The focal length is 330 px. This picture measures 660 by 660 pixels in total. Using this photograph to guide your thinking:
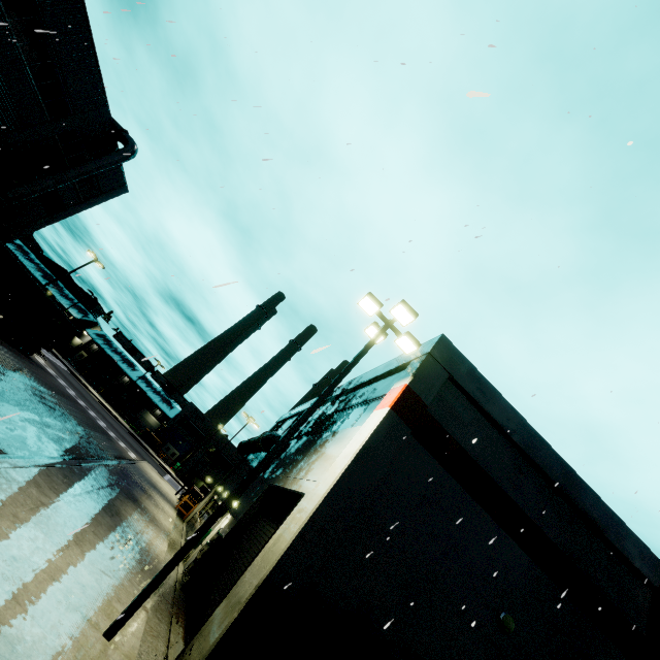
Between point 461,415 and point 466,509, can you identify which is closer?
point 466,509

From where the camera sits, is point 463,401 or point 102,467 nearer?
point 463,401

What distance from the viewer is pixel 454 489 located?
9.69 metres

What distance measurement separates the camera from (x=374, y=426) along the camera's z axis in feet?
30.4

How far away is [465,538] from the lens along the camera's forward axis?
928cm

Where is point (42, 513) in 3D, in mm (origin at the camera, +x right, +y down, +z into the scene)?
(-6823, 4349, 7840)

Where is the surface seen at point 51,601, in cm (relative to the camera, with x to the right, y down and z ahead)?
(-476, 464, 564)

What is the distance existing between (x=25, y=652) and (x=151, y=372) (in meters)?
81.2

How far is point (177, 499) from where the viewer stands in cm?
3088

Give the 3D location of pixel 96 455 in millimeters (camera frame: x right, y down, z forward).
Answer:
(-13493, 7238, 19062)

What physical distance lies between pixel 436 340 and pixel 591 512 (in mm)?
7619

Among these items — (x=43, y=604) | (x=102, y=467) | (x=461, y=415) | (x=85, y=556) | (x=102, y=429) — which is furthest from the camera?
(x=102, y=429)

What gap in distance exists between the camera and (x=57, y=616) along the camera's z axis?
18.0ft

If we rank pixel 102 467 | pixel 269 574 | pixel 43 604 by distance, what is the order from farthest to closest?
pixel 102 467 > pixel 269 574 > pixel 43 604

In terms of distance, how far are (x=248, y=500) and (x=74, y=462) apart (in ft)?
23.4

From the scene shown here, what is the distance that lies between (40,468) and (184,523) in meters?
17.2

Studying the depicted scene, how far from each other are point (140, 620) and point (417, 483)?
24.4 ft

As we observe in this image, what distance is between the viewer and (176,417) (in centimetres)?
6266

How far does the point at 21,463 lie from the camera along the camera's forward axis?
8.95 meters

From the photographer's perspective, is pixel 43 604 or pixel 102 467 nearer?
pixel 43 604

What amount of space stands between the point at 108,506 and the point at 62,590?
284 inches

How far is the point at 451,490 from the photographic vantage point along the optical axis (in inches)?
380

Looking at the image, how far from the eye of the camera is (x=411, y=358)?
38.6ft
